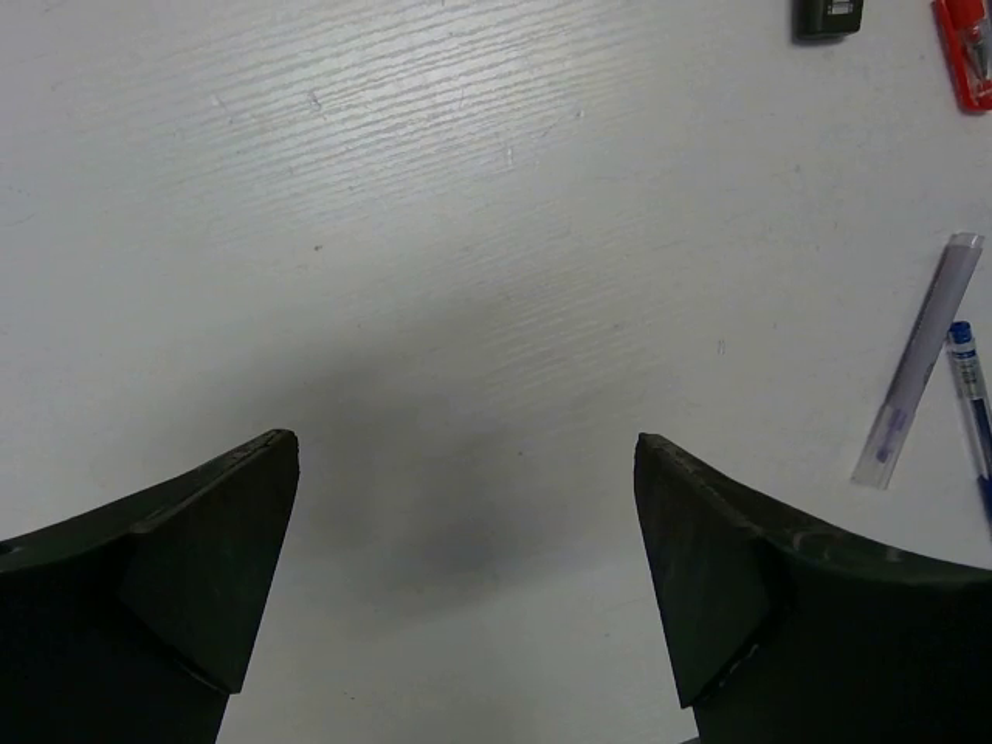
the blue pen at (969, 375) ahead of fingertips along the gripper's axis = 9.8 cm
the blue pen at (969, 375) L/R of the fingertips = Right
